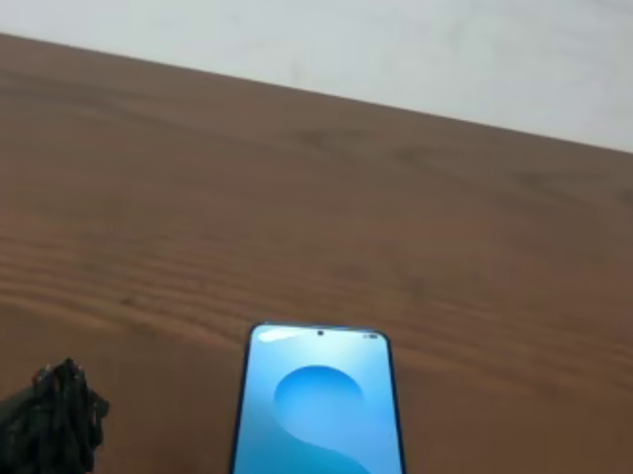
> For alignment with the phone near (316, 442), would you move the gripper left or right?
Looks like left.
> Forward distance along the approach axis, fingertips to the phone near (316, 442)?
Around 12.3 centimetres to go.
